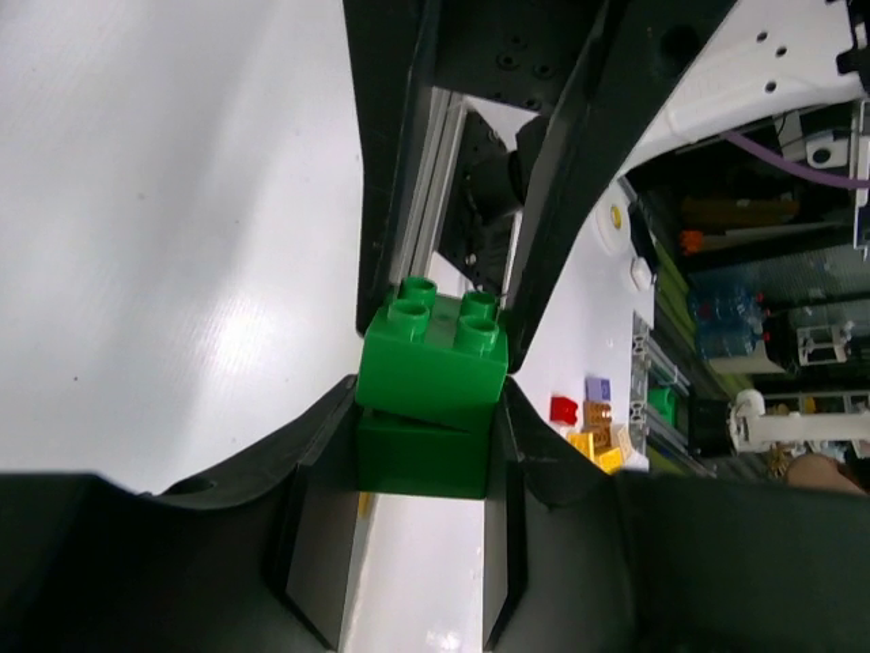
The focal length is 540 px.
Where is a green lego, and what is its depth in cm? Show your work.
Location: (432, 367)
Endpoints: (366, 337), (506, 369)
Span in the image = √((506 − 366)² + (369 − 337)²) = 144 px
Actual span ≈ 3.1 cm
Distance = focal length × actual span / span in the image = 540 × 3.1 / 144 = 11.6 cm
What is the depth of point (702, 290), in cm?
418.7
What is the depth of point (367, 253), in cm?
12.2
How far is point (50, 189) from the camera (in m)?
0.28
